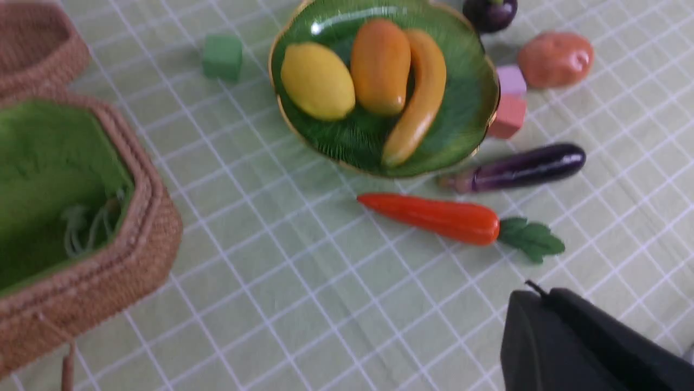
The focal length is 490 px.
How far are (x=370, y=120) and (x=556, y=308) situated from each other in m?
0.425

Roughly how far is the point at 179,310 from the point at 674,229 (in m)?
0.518

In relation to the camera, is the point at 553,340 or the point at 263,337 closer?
the point at 553,340

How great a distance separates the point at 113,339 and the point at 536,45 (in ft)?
1.715

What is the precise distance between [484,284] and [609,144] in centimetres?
22.3

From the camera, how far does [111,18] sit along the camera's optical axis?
0.545 m

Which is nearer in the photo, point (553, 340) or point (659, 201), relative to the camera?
point (553, 340)

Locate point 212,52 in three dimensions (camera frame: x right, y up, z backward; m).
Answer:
(-0.143, 0.154, -0.509)

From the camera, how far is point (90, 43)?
0.529 metres

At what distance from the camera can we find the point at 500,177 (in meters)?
0.511

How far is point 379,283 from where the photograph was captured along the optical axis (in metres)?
0.494

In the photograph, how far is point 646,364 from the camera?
8.6 cm

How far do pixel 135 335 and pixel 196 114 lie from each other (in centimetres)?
23.0

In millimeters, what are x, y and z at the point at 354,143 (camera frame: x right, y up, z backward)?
(4, 60, -507)

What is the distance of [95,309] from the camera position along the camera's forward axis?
1.263ft

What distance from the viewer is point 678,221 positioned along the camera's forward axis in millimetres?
537

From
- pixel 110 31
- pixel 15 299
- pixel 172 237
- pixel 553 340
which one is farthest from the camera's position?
pixel 110 31

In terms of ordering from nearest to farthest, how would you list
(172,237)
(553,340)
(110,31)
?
(553,340), (172,237), (110,31)

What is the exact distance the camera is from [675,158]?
1.864 feet

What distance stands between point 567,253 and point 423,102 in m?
0.217

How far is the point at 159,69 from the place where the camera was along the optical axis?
52.8cm

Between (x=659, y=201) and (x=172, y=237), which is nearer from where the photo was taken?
(x=172, y=237)

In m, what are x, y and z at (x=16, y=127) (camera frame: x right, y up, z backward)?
(-0.251, 0.056, -0.369)
